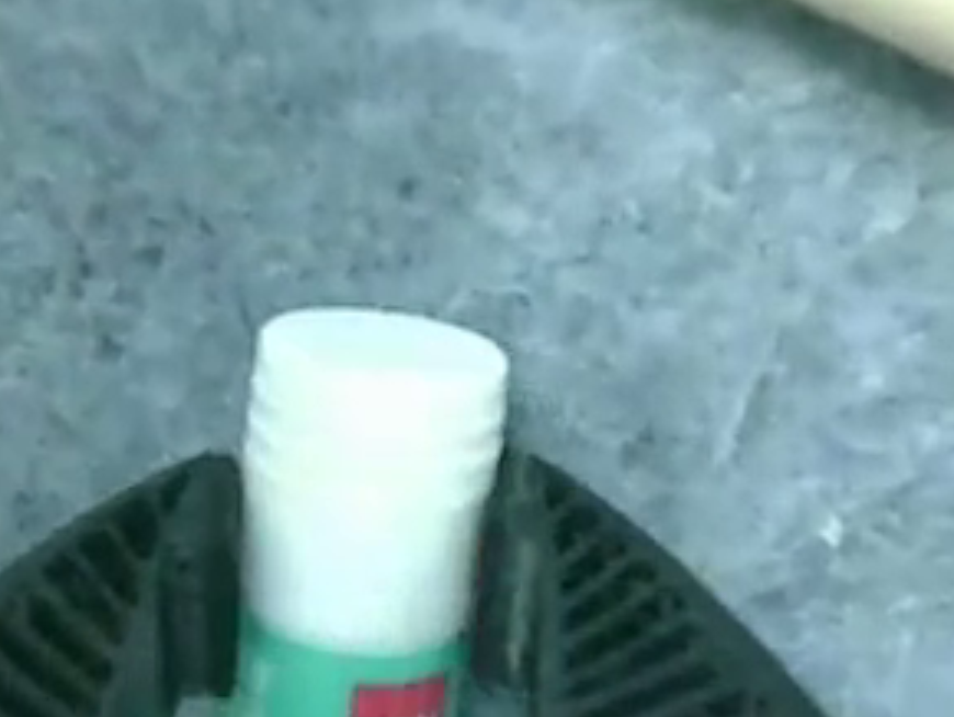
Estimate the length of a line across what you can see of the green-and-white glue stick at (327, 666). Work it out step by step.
True size ≈ 1.7 cm
Edges: (239, 655), (461, 683)
Apparent size = √((461 − 239)² + (683 − 655)²) = 224 px
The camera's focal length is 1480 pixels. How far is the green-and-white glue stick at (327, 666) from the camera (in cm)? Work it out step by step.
Depth = focal length × true size / apparent size = 1480 × 1.7 / 224 = 11.2 cm
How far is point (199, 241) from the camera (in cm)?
12.5
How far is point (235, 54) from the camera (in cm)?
12.1
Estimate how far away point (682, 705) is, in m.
0.096
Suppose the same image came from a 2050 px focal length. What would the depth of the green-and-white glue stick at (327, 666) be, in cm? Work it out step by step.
Depth = focal length × true size / apparent size = 2050 × 1.7 / 224 = 15.6 cm
